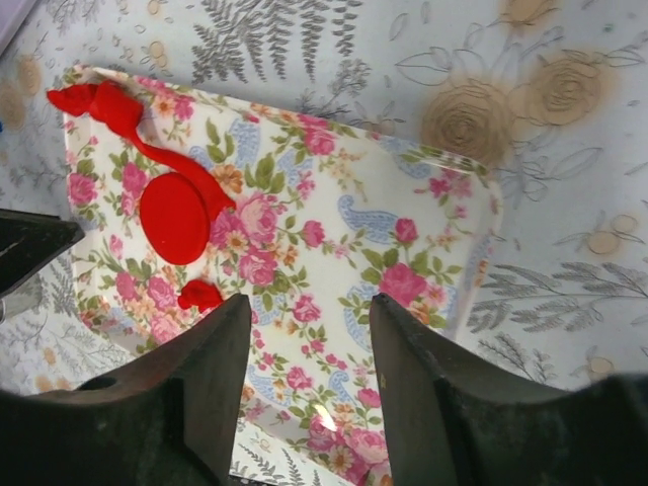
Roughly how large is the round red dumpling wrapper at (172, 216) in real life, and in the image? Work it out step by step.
True size: about 6.2 cm
Edges: (156, 177), (192, 262)
Apparent size = sqrt((192 - 156)^2 + (262 - 177)^2) = 92 px
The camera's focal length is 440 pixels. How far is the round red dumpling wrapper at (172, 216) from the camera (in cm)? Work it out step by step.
Depth = focal length * true size / apparent size = 440 * 6.2 / 92 = 29.7 cm
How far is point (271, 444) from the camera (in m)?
0.328
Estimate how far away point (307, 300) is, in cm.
26.8
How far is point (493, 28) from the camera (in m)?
0.186
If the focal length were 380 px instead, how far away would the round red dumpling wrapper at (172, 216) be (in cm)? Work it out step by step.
Depth = focal length * true size / apparent size = 380 * 6.2 / 92 = 25.6 cm
